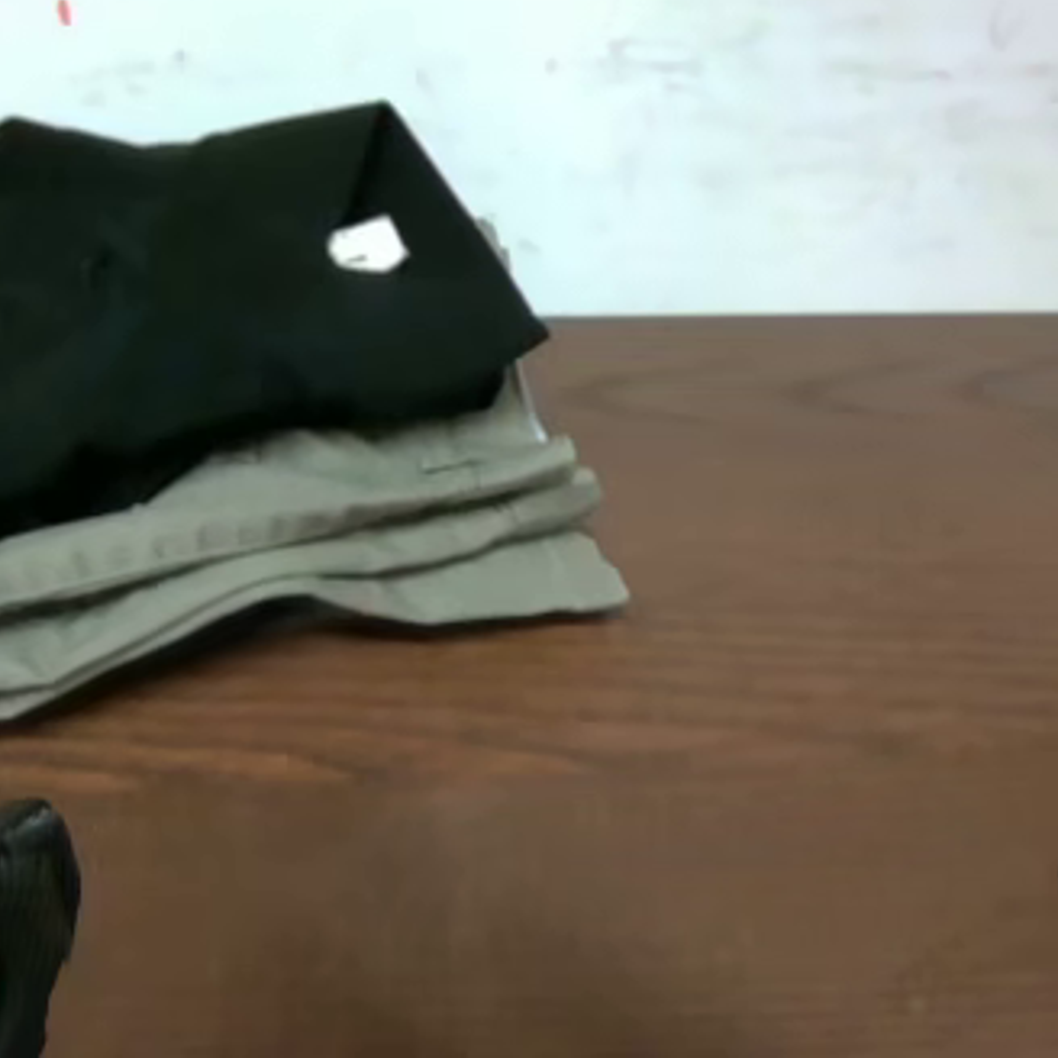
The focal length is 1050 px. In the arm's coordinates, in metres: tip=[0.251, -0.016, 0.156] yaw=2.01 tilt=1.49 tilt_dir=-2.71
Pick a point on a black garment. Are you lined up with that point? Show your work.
Black garment: at (104, 317)
Going straight down, the gripper lands: below the image
Offset right in the image ≈ -0.148 m
Offset up in the image ≈ 0.247 m
Image right, in the arm's axes = (cos(yaw), sin(yaw)) = (cos(2.01), sin(2.01)) = (-0.425, 0.905)
Image up, in the arm's axes = (-sin(yaw), cos(yaw)) = (-0.905, -0.425)
Move = offset right × image right + offset up × image up = -0.148 × (-0.425, 0.905) + 0.247 × (-0.905, -0.425) = (-0.161, -0.239) m
New position = tip + move = (0.251, -0.016) + (-0.161, -0.239) = (0.090, -0.255) m
Length of the move = √((-0.161)² + (-0.239)²) = 0.288 m
Lined up (within 0.02 m)? 0.288 ≥ 0.02, so no
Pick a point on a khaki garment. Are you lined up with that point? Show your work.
Khaki garment: at (408, 527)
Going straight down, the gripper lands: below the image
Offset right in the image ≈ -0.051 m
Offset up in the image ≈ 0.233 m
Image right, in the arm's axes = (cos(yaw), sin(yaw)) = (cos(2.01), sin(2.01)) = (-0.425, 0.905)
Image up, in the arm's axes = (-sin(yaw), cos(yaw)) = (-0.905, -0.425)
Move = offset right × image right + offset up × image up = -0.051 × (-0.425, 0.905) + 0.233 × (-0.905, -0.425) = (-0.189, -0.145) m
New position = tip + move = (0.251, -0.016) + (-0.189, -0.145) = (0.062, -0.161) m
Length of the move = √((-0.189)² + (-0.145)²) = 0.238 m
Lined up (within 0.02 m)? 0.238 ≥ 0.02, so no
